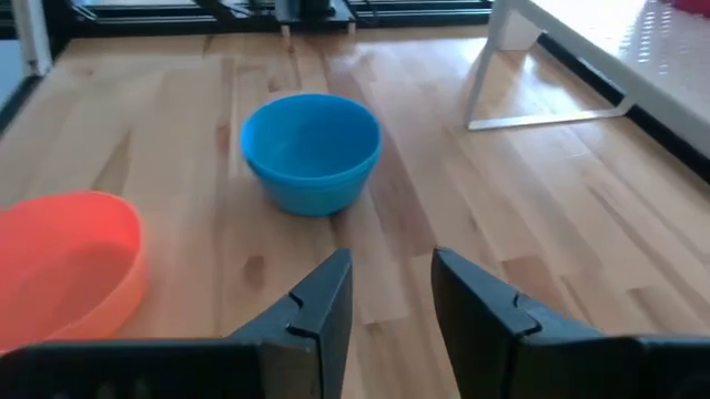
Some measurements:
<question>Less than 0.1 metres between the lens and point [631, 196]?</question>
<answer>no</answer>
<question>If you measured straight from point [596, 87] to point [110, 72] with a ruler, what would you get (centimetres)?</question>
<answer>They're about 65.9 centimetres apart.</answer>
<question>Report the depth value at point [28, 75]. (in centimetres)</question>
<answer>The camera is 44.2 centimetres from point [28, 75].</answer>
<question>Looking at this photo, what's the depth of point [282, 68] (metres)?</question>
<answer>The depth is 0.496 metres.</answer>
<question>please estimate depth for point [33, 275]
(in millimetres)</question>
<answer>It's roughly 257 millimetres from the lens.</answer>
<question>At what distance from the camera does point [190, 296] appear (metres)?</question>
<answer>Close to 0.262 metres.</answer>
